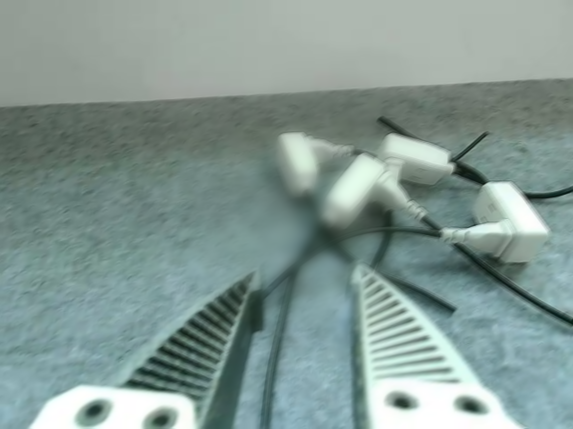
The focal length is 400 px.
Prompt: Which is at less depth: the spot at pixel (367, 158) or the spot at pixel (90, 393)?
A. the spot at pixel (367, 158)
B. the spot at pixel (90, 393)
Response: B

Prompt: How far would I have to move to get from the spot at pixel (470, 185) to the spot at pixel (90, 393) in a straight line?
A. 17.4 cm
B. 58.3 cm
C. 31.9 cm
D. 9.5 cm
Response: C

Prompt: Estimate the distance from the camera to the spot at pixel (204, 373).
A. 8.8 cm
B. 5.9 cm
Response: A

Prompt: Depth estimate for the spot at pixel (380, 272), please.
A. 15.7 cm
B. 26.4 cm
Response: B

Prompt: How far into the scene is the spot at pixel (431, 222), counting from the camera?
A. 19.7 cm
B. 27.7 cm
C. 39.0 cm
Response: B

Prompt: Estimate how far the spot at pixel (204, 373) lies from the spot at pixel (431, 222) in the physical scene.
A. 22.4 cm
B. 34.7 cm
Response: A

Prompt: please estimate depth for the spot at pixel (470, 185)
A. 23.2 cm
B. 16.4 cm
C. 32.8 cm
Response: C

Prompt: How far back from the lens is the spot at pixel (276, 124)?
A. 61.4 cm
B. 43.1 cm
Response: B

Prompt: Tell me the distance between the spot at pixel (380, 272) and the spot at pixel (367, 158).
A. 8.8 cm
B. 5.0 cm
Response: A

